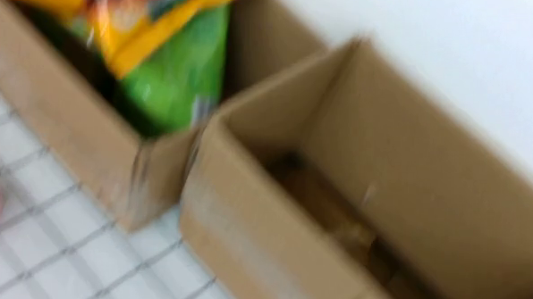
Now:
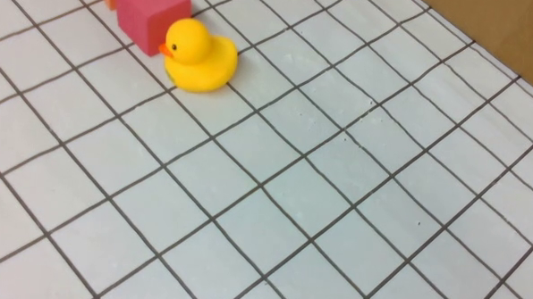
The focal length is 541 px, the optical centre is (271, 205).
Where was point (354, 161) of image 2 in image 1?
out of view
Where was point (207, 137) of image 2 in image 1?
out of view
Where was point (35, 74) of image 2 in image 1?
out of view
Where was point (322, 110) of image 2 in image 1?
out of view
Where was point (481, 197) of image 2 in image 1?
out of view
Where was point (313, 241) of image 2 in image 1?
out of view
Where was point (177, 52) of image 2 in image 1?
out of view
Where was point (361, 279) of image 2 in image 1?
out of view
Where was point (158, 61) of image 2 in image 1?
out of view
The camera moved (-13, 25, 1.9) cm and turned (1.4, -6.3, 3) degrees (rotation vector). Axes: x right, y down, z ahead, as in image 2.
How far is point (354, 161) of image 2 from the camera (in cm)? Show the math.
Match in image 1: out of view, so can't triangulate
Depth by eye ≈ 37.3 cm
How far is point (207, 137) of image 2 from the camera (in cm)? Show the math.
Match in image 1: out of view, so can't triangulate
Depth by eye ≈ 36.1 cm
